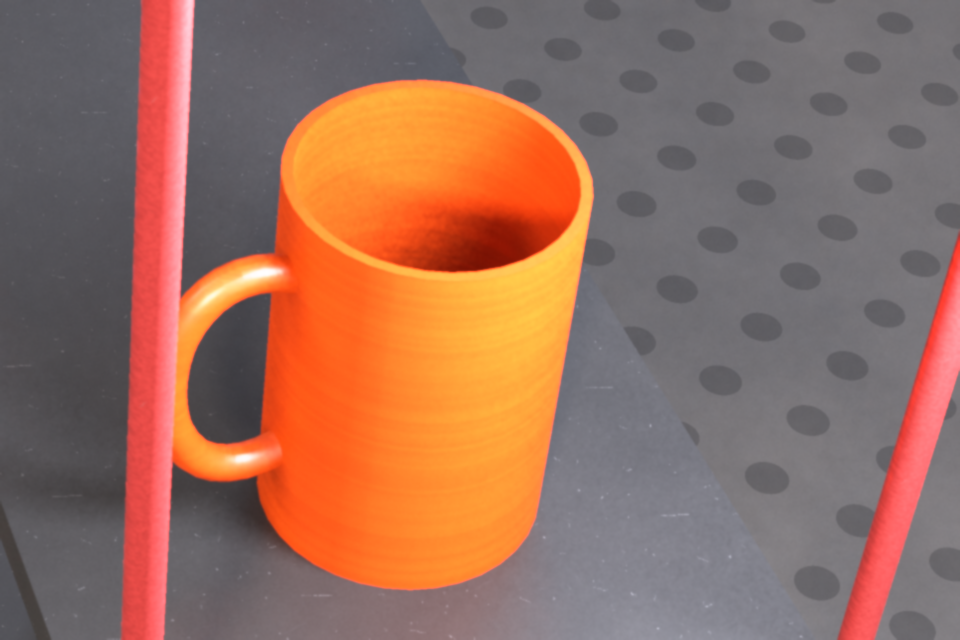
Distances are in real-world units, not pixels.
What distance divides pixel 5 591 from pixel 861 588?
1.572 ft

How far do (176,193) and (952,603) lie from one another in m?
0.70

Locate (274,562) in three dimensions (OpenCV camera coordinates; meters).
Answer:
(-0.056, 0.066, 0.742)

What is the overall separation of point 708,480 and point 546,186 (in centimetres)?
11.2

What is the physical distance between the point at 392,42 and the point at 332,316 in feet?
0.84

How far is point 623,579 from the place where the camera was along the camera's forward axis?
0.75 metres

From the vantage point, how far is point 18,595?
42.68 inches

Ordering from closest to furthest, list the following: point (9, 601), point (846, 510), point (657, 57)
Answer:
1. point (9, 601)
2. point (846, 510)
3. point (657, 57)

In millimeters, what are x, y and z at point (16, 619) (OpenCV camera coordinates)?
(-182, 118, 1075)

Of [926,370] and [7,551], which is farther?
[7,551]

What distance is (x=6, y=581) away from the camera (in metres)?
1.09

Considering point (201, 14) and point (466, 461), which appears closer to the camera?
point (466, 461)

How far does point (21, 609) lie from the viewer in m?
1.08

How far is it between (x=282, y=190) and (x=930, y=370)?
16.7 cm

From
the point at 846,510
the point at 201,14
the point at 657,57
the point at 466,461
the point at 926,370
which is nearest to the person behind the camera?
the point at 926,370

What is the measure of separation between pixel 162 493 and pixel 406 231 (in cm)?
19.7

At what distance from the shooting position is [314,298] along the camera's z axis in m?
0.69

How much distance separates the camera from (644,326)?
4.156 ft

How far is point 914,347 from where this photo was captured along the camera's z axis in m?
1.28

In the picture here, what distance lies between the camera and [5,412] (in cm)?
77.3

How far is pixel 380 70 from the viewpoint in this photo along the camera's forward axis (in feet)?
2.98

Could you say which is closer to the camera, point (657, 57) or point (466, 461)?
point (466, 461)

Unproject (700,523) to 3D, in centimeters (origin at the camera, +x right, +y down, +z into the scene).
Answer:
(6.2, 5.7, 77.0)
